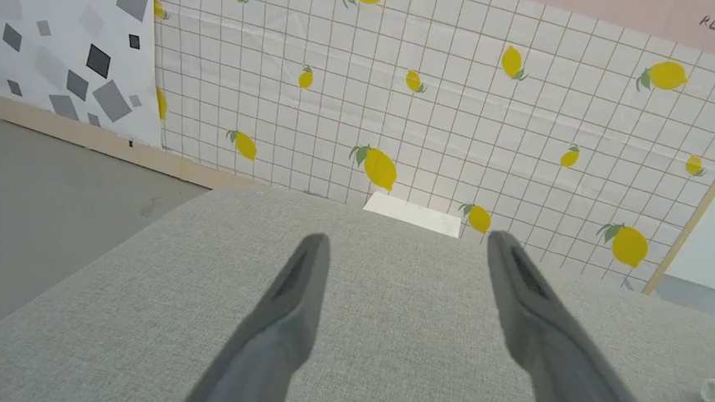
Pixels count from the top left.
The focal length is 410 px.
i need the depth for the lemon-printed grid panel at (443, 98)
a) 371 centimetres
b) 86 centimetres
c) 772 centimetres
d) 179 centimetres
b) 86 centimetres
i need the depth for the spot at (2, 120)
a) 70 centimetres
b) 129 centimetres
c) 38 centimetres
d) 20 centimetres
b) 129 centimetres
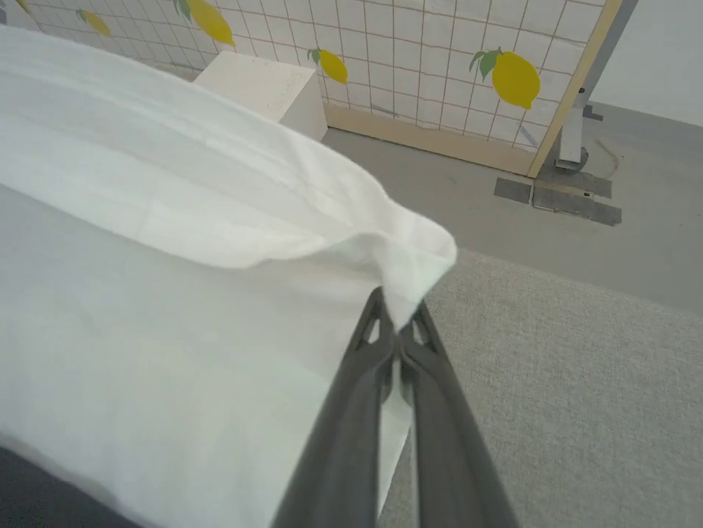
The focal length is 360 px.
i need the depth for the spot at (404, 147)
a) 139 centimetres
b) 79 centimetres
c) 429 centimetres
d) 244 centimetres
b) 79 centimetres
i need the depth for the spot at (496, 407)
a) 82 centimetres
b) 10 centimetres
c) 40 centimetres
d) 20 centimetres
d) 20 centimetres
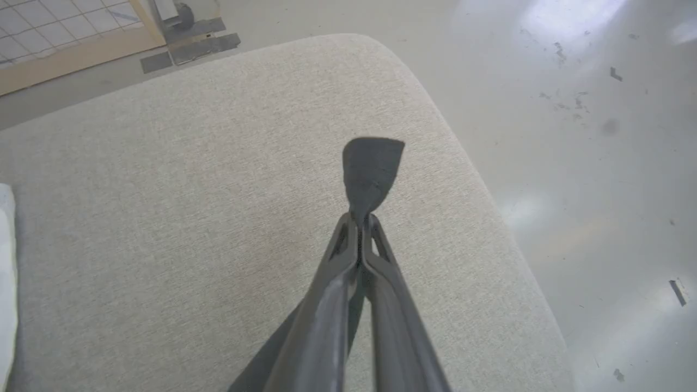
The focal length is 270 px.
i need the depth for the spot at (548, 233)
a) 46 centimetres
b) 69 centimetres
a) 46 centimetres
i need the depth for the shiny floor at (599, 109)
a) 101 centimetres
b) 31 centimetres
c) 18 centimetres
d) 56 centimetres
d) 56 centimetres
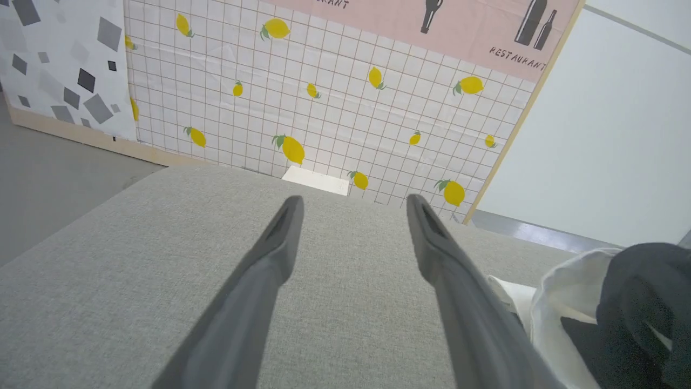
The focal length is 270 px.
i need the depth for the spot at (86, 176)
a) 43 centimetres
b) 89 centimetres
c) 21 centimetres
b) 89 centimetres
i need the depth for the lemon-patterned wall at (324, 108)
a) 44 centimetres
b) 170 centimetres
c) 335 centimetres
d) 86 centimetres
d) 86 centimetres
